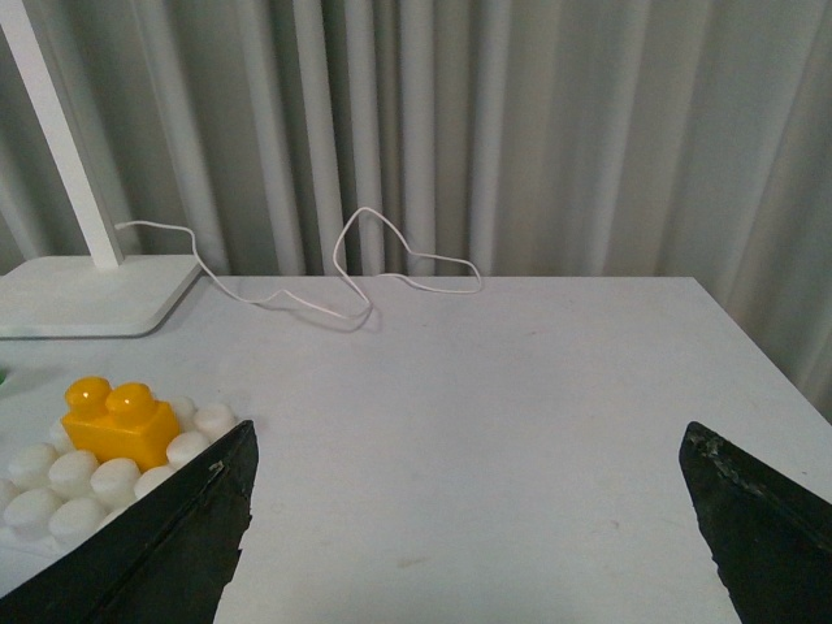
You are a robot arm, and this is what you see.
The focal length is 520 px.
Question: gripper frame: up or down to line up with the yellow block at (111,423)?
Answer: For pointing at the yellow block at (111,423), the required vertical shift in gripper coordinates is down.

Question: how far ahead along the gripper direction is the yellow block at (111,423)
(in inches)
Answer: About 6.5 in.

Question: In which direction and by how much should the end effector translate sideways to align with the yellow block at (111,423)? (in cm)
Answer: For the yellow block at (111,423): 19.6 cm to the left.

